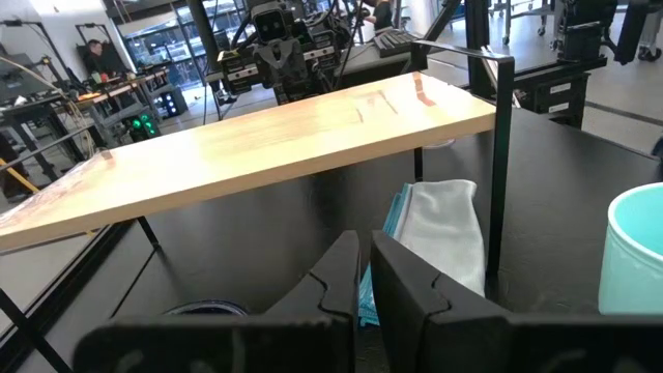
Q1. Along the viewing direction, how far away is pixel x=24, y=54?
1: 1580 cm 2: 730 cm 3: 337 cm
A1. 3

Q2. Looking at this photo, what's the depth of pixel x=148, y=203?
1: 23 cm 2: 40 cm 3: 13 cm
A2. 1

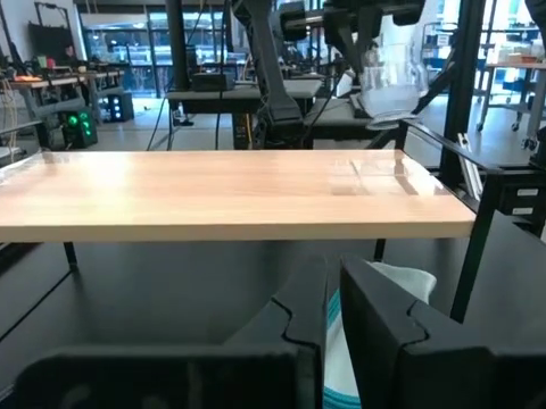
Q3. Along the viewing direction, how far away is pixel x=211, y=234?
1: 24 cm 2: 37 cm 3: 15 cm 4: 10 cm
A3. 1

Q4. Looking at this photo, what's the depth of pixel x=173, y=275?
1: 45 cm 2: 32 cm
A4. 1

